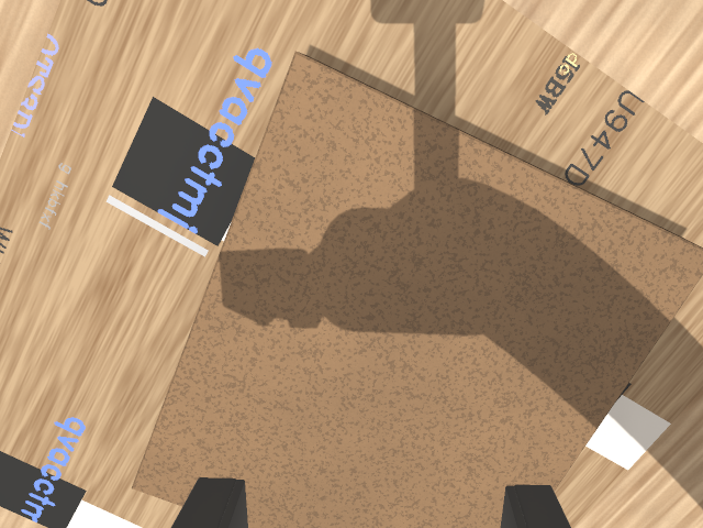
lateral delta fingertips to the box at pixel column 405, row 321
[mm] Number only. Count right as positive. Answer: +10
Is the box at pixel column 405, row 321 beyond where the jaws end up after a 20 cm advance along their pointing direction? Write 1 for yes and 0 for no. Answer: 0
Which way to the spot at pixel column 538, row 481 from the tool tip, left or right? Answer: right
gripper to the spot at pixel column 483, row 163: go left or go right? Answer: right
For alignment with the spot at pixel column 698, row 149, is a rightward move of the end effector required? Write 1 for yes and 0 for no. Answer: 1
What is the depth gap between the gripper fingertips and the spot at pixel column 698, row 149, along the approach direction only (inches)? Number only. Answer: 4.7
